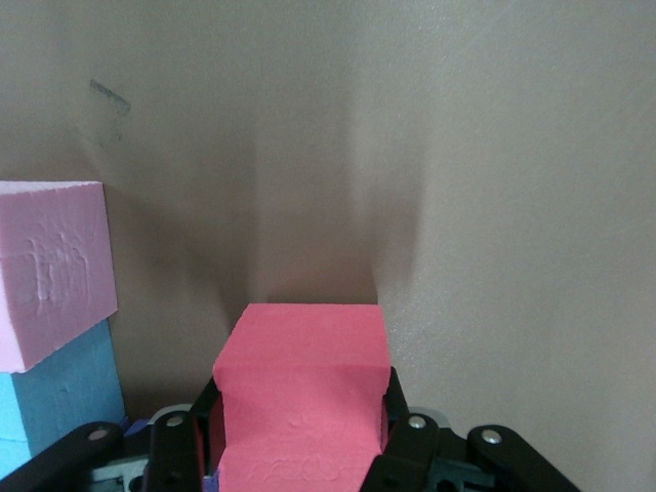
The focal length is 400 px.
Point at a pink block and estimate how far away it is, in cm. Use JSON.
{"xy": [57, 291], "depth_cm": 15.5}
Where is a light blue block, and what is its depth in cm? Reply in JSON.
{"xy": [72, 390], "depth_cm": 16.9}
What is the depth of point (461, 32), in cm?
16.2
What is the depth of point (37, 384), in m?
0.151
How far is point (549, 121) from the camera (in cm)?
16.8
